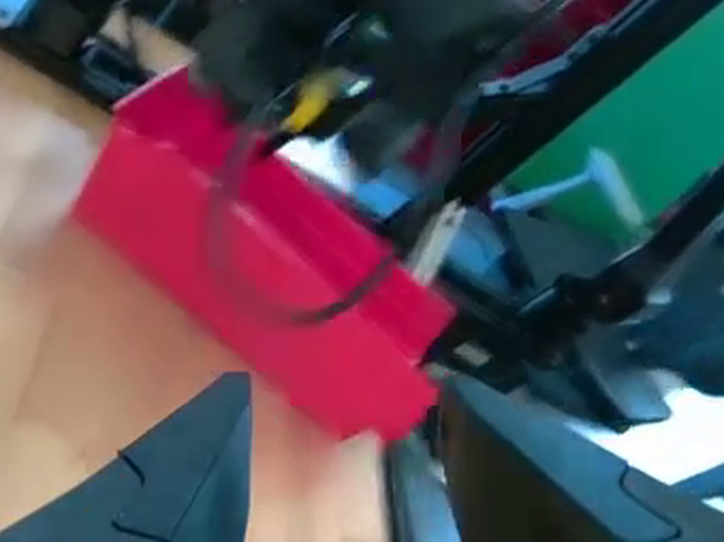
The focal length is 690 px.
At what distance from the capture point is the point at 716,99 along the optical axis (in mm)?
1856

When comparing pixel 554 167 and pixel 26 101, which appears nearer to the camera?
pixel 26 101

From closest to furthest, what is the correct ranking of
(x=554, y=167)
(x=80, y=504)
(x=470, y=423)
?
1. (x=80, y=504)
2. (x=470, y=423)
3. (x=554, y=167)

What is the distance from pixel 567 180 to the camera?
1.981 metres

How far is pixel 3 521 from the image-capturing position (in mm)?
312

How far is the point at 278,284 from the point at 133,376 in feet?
0.363

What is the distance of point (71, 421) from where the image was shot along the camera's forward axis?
1.215 feet

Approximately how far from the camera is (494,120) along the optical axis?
1.964 feet

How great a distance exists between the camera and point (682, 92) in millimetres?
1867

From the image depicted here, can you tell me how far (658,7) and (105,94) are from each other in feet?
1.385

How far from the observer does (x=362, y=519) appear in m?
0.494

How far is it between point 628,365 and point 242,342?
1132 mm

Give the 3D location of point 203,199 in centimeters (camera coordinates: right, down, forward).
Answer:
(-10.0, -4.5, 42.6)

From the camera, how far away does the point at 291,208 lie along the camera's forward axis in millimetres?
523

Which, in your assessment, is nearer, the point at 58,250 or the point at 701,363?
the point at 58,250

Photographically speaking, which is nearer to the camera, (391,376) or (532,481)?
(532,481)

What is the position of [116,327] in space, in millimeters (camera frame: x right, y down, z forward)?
(-161, 37, 434)

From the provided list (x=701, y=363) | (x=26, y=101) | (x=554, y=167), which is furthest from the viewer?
(x=554, y=167)

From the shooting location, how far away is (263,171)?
0.509m

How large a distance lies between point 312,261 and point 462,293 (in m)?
0.295

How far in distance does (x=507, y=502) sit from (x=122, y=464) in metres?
0.043

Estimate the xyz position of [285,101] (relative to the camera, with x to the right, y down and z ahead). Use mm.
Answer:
(-41, -88, 359)

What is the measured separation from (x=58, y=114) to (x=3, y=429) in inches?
10.78
